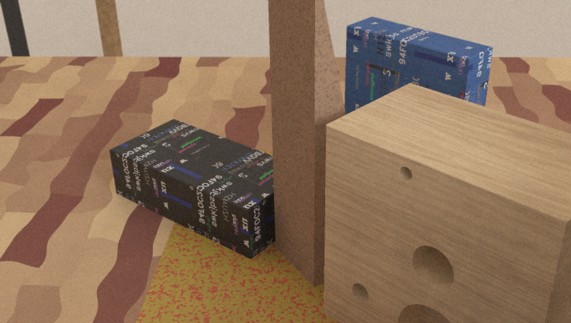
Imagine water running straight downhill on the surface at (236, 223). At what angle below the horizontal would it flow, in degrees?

90

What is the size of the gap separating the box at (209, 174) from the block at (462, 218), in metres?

0.07

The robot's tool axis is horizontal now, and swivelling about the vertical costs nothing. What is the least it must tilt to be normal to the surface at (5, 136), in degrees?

90

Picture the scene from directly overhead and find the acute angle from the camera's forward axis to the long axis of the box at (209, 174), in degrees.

51

